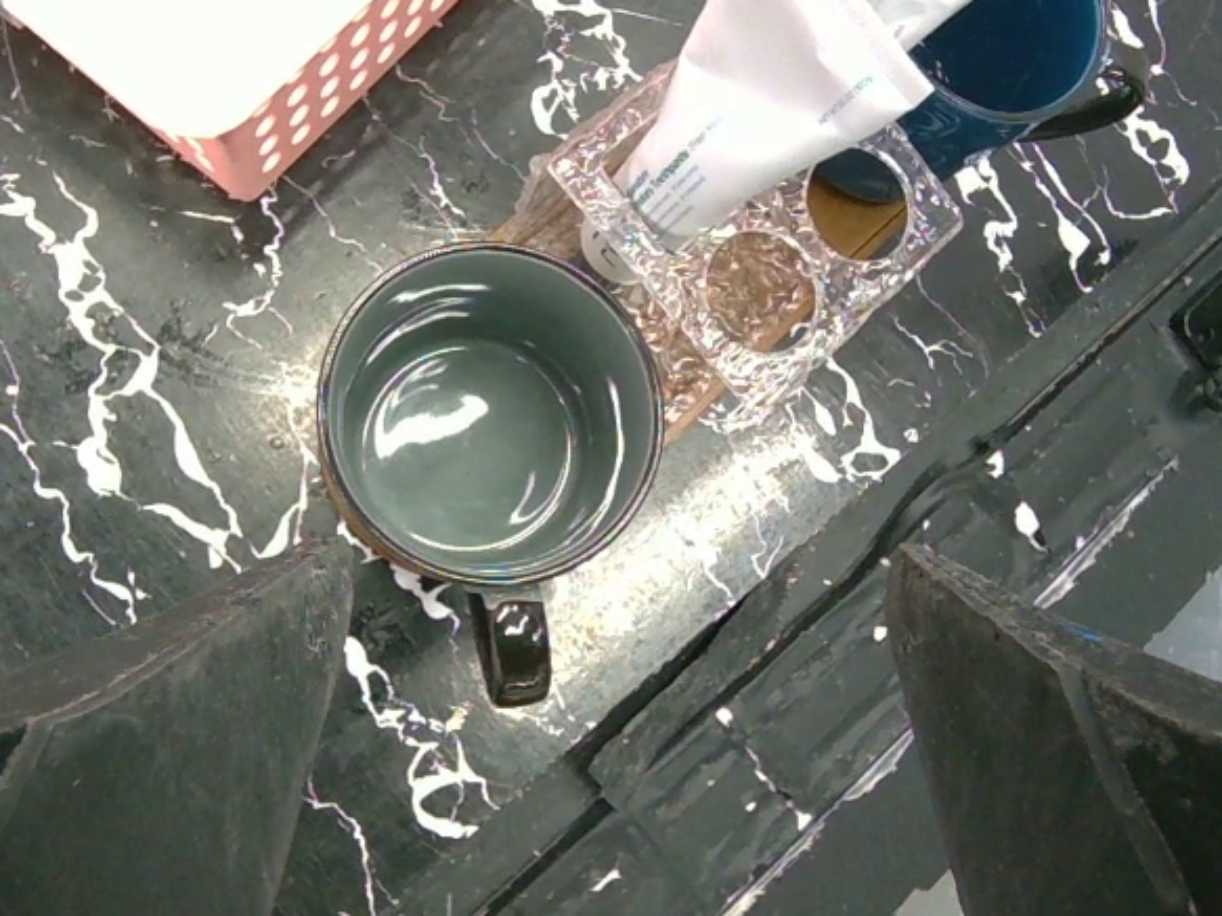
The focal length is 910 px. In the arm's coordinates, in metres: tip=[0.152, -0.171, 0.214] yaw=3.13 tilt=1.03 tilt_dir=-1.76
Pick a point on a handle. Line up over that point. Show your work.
Handle: pixel (512, 619)
Spot straight below the gripper: (522, 566)
Error right in the picture ≈ 0.000 m
Error up in the picture ≈ -0.014 m
Picture right, in the arm's axes = (cos(yaw), sin(yaw)) = (cos(3.13), sin(3.13)) = (-1.000, 0.012)
Picture up, in the arm's axes = (-sin(yaw), cos(yaw)) = (-0.012, -1.000)
Move = error right × picture right + error up × picture up = 0.000 × (-1.000, 0.012) + (-0.014) × (-0.012, -1.000) = (0.000, 0.014) m
New position = tip + move = (0.152, -0.171) + (0.000, 0.014) = (0.152, -0.157) m
Distance to move = √(0.000² + 0.014²) = 0.014 m
Lined up before the move (within 0.02 m)? 0.014 < 0.02, so yes
